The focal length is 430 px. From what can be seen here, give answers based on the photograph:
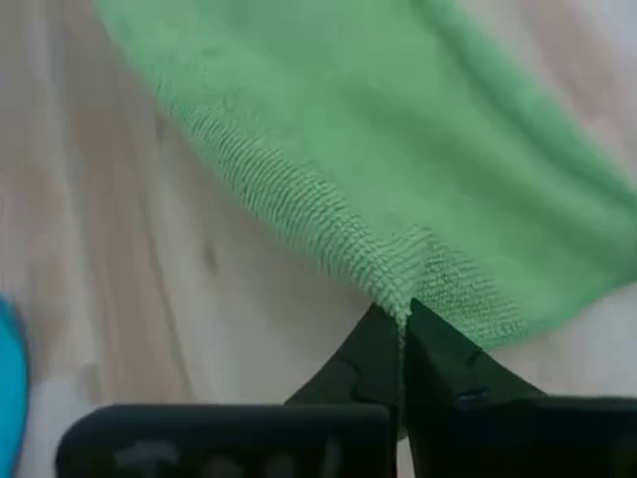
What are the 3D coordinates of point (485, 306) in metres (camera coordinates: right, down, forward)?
(0.067, 0.027, 0.170)

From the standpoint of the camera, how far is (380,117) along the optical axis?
204 mm

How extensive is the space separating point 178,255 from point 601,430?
19.0 centimetres

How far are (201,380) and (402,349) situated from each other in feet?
0.40

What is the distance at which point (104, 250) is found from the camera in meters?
0.21

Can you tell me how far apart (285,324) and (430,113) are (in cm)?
12.0

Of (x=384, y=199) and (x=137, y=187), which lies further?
(x=137, y=187)

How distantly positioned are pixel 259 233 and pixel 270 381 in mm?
66

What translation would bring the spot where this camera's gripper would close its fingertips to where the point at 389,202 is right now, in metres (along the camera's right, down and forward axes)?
(0.013, -0.035, 0.076)

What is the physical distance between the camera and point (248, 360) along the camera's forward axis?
0.602 feet

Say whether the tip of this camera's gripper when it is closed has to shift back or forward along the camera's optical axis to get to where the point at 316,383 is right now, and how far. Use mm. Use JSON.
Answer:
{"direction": "back", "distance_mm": 43}

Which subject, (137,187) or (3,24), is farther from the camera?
(3,24)

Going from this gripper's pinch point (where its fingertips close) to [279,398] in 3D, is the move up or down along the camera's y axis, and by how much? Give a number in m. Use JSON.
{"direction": "down", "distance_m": 0.046}

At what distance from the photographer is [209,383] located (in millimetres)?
182

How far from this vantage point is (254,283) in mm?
195

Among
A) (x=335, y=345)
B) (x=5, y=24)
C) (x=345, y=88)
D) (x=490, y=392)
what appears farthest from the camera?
(x=5, y=24)

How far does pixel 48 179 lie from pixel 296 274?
0.447ft

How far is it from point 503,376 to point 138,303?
6.73 inches

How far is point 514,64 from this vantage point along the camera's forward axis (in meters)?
0.22

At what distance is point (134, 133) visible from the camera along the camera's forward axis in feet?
0.75

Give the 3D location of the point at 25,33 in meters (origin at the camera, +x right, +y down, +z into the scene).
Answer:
(-0.168, -0.118, 0.257)

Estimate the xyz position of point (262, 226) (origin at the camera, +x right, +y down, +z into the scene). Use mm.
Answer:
(-26, -6, 204)

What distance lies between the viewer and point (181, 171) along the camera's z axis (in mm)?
217

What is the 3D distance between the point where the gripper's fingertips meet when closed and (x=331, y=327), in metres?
0.08

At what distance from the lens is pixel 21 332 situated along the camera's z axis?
0.647 feet

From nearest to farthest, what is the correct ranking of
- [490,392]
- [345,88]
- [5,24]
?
1. [490,392]
2. [345,88]
3. [5,24]

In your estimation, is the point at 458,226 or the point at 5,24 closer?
the point at 458,226
